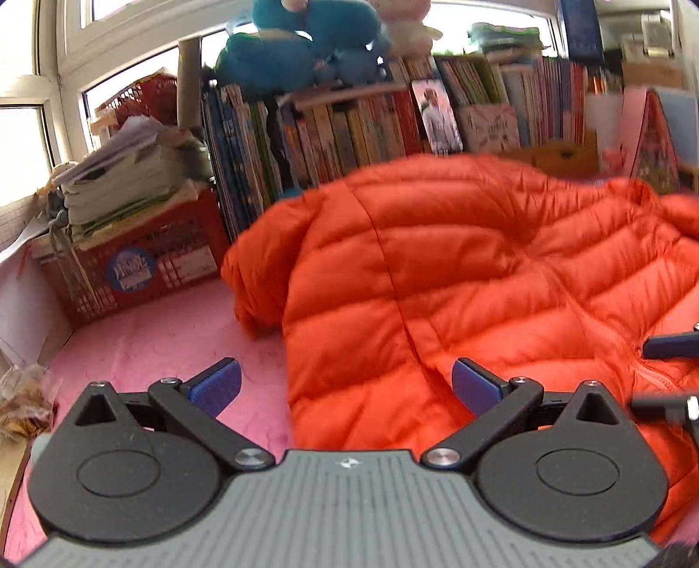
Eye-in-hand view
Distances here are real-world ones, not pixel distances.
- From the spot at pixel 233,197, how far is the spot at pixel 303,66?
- ~24.8 centimeters
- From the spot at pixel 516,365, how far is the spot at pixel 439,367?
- ~4.8 centimeters
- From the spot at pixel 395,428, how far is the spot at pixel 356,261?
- ~11.8 centimeters
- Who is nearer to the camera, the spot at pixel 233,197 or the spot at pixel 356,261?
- The spot at pixel 356,261
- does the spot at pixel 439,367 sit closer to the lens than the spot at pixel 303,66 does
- Yes
